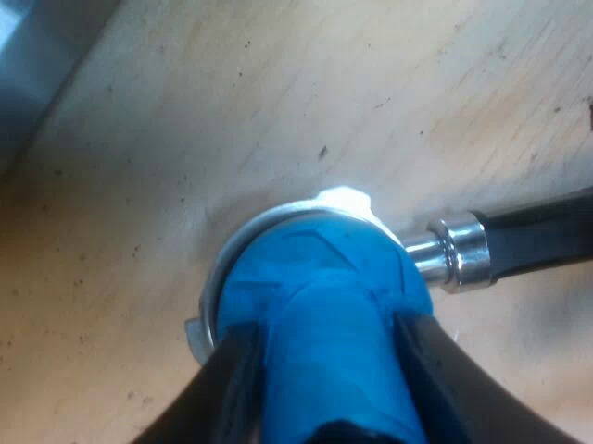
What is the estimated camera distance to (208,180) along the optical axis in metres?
0.180

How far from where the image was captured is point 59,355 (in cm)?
17.2

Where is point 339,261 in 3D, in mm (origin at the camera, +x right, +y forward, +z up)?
(8, 120, -5)

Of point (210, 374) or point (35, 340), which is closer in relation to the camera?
point (210, 374)

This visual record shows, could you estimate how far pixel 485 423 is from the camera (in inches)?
2.94

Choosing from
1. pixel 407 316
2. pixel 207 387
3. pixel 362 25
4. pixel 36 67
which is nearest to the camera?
pixel 207 387

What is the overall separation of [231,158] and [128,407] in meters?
0.085

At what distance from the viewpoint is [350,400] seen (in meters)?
0.078

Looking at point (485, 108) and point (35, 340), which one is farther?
point (485, 108)

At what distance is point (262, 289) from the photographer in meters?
0.120

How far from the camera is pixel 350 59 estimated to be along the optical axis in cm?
18.8

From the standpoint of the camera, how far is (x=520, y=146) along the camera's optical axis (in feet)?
0.663

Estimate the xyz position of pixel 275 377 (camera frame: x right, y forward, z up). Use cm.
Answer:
(-0.5, 9.3, -2.3)

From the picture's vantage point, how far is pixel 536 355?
0.678 ft

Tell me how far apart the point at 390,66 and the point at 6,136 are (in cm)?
12.2

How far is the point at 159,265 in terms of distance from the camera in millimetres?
177

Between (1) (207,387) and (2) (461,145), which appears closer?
(1) (207,387)

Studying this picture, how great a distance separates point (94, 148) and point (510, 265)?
133mm

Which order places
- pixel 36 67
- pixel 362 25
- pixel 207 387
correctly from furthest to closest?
pixel 362 25
pixel 36 67
pixel 207 387

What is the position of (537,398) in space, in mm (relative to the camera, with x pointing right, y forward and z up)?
(85, 207, -59)

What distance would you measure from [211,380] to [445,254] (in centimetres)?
10.6
